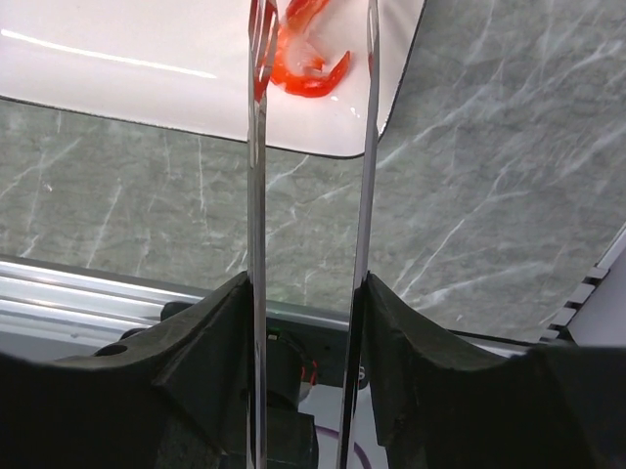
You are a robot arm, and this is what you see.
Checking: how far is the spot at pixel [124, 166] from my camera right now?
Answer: 10.6in
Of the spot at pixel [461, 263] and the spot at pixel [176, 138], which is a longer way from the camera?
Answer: the spot at pixel [461, 263]
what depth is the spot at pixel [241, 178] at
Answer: 10.7in
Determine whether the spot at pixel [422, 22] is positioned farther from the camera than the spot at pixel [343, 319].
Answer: no
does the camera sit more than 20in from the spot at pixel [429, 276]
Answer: no
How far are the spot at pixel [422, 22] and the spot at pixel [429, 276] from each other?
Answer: 7.3in
